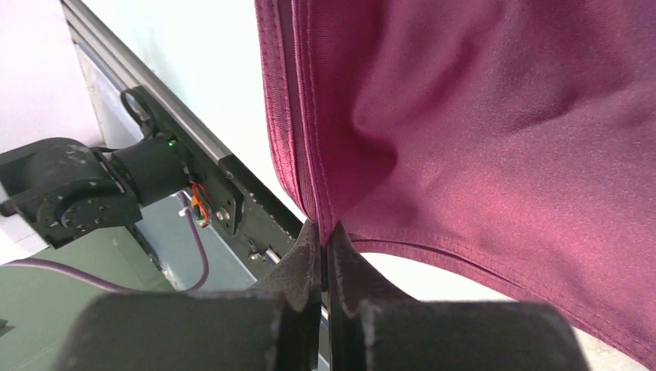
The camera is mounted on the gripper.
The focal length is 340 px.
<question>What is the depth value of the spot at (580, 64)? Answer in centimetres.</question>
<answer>10.9 cm</answer>
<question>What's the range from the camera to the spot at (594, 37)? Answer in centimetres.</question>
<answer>10.3 cm</answer>
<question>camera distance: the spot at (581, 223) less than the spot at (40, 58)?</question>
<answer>Yep</answer>
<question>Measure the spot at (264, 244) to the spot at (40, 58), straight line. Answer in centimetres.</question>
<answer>45.4 cm</answer>
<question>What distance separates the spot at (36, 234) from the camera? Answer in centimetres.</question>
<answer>27.4 cm</answer>
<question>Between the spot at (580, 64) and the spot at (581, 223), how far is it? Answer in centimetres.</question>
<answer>6.3 cm</answer>
